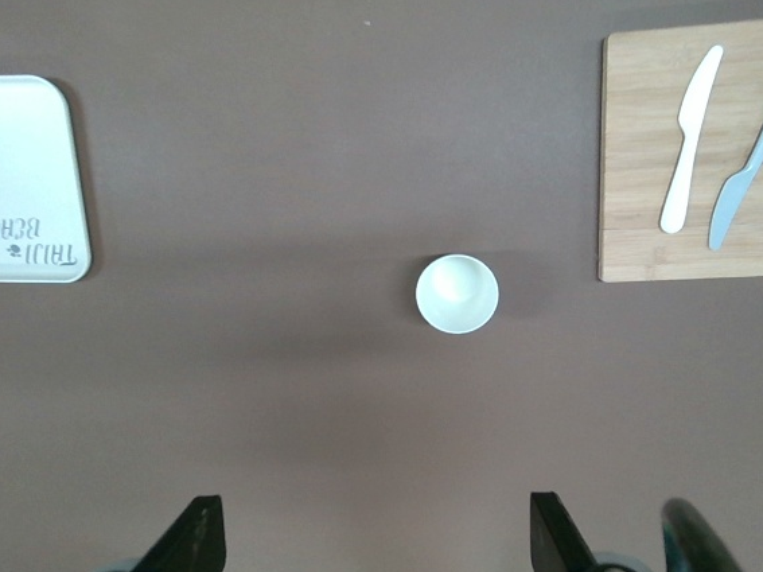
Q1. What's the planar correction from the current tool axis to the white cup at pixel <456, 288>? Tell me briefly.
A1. Move 2.5 inches to the right and 1.5 inches up.

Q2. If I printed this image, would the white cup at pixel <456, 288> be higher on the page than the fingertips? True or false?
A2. True.

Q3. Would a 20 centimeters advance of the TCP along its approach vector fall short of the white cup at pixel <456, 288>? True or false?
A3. true

